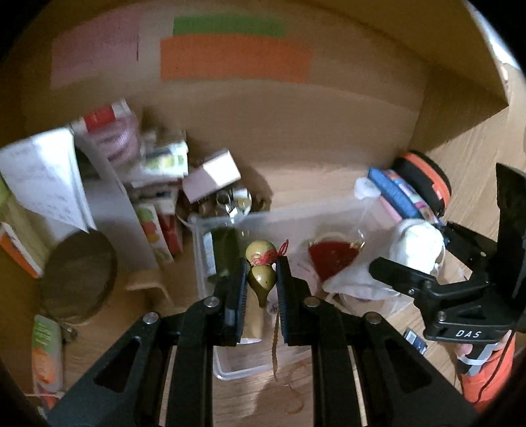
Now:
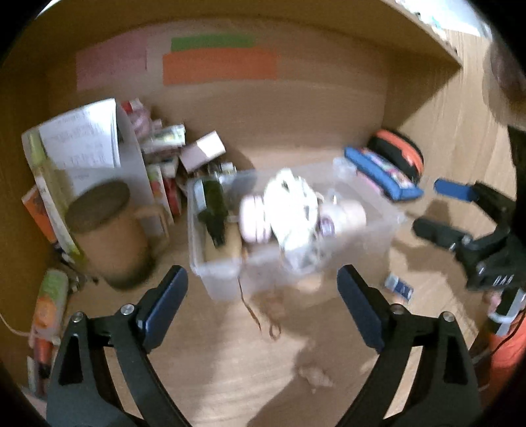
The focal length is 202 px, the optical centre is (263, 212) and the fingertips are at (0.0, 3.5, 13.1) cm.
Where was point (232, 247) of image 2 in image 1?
[253, 316]
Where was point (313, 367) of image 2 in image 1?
out of view
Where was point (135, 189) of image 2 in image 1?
[123, 234]
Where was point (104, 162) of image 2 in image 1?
[72, 219]
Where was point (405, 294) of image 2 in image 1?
[421, 349]
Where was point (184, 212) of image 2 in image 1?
[187, 249]
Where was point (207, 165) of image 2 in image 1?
[216, 193]
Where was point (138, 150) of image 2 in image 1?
[120, 187]
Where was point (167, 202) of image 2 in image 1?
[165, 244]
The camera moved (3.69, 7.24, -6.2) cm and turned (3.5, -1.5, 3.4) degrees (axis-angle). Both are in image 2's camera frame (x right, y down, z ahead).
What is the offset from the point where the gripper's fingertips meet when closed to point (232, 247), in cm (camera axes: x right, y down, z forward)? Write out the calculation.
In image 1: (253, 316)
Lens distortion: too large to triangulate
Estimated depth ≈ 23.9 cm
Right of the camera = (x − centre x) × depth ÷ focal length = (232 − 263) × 23.9 ÷ 202 = -3.7 cm
Down from the camera = (y − centre y) × depth ÷ focal length = (247 − 212) × 23.9 ÷ 202 = 4.1 cm
Offset = (right, down, depth) − fingertips = (-3.7, 4.1, 23.9) − (0.0, 3.5, 13.1) = (-3.7, 0.6, 10.8) cm
Would closing now pinch that exact spot? no
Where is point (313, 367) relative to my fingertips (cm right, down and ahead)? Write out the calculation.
In image 1: out of view, so can't triangulate
Estimated depth ≈ 14.9 cm
Right of the camera ≈ 4.9 cm
Down from the camera ≈ 15.0 cm
Offset = (right, down, depth) − fingertips = (4.9, 15.0, 14.9) − (0.0, 3.5, 13.1) = (4.9, 11.5, 1.8) cm
Would closing now pinch that exact spot? no
